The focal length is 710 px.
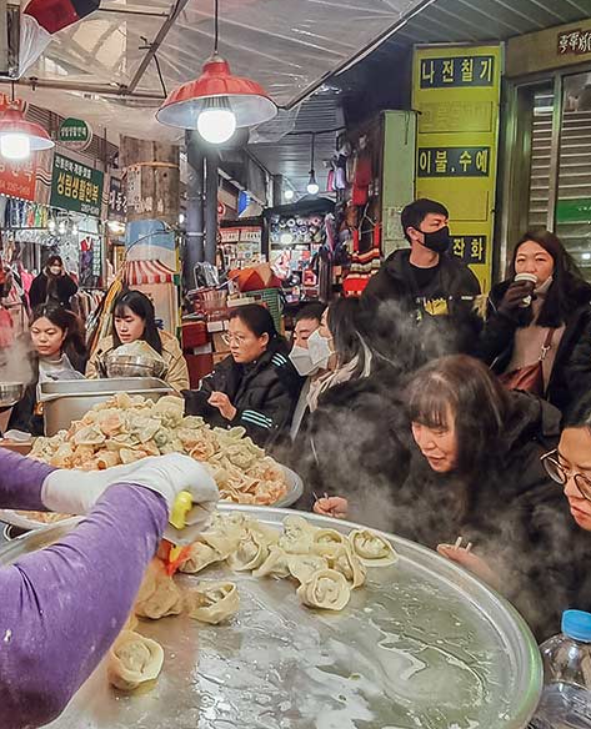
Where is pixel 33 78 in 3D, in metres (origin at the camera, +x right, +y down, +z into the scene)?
(-2.56, -2.74, 6.79)

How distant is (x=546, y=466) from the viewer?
2959 millimetres

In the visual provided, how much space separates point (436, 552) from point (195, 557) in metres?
0.86

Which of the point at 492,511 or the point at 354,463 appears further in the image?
the point at 354,463

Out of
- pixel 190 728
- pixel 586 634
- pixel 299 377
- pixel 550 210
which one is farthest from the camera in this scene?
pixel 550 210

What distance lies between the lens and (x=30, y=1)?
4167 mm

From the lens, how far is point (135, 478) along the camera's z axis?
132 cm

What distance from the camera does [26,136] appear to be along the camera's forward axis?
6.77 m

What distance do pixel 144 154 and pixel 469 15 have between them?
448cm

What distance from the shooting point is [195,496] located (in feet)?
5.24

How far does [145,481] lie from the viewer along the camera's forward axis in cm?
130

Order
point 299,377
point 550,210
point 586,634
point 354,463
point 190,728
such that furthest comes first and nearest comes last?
point 550,210 > point 299,377 > point 354,463 > point 586,634 > point 190,728

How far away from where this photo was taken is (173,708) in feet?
4.69

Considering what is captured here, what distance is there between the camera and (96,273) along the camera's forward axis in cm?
1964

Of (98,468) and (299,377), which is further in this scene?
(299,377)

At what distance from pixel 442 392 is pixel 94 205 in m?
10.3

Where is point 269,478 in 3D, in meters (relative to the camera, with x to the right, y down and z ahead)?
(-0.14, 0.57, 3.44)

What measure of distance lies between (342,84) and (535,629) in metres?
10.2

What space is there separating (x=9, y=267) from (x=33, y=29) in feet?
25.1

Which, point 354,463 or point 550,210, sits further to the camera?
point 550,210

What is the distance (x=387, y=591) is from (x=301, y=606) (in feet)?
0.92

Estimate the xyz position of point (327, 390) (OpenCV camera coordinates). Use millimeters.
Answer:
(190, 191, 4788)

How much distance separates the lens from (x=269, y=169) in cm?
2117
